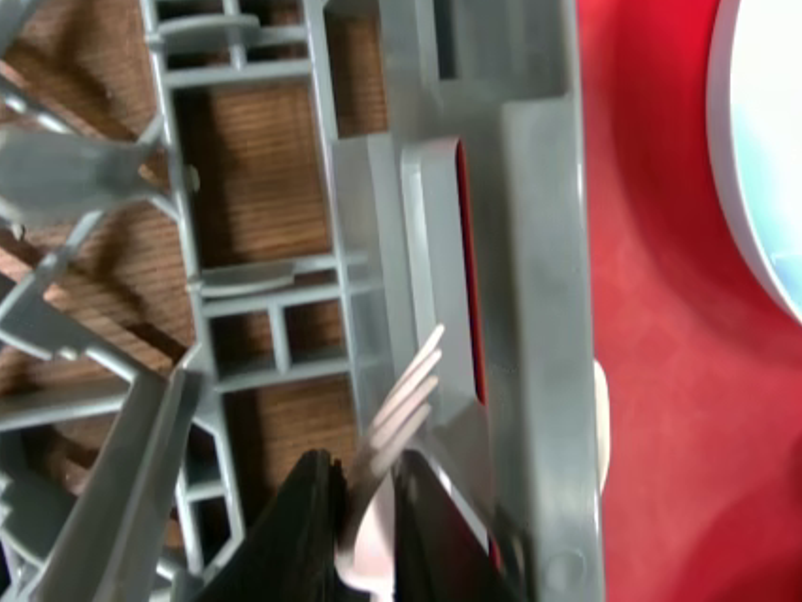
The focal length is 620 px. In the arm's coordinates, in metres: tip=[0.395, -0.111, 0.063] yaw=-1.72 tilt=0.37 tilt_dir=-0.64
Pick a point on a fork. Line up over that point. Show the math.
Fork: pixel (397, 418)
Spot straight below the gripper: (363, 480)
Gap right in the picture ≈ 0.007 m
Gap up in the picture ≈ 0.008 m
Picture right, in the arm's axes = (cos(yaw), sin(yaw)) = (cos(-1.72), sin(-1.72)) = (-0.149, -0.989)
Picture up, in the arm's axes = (-sin(yaw), cos(yaw)) = (0.989, -0.149)
Move = gap right × picture right + gap up × picture up = 0.007 × (-0.149, -0.989) + 0.008 × (0.989, -0.149) = (0.007, -0.008) m
Goal = tip + move = (0.395, -0.111) + (0.007, -0.008) = (0.402, -0.119) m
Length of the move = √(0.007² + (-0.008)²) = 0.011 m
Lined up before the move (within 0.02 m)? 0.011 < 0.02, so yes
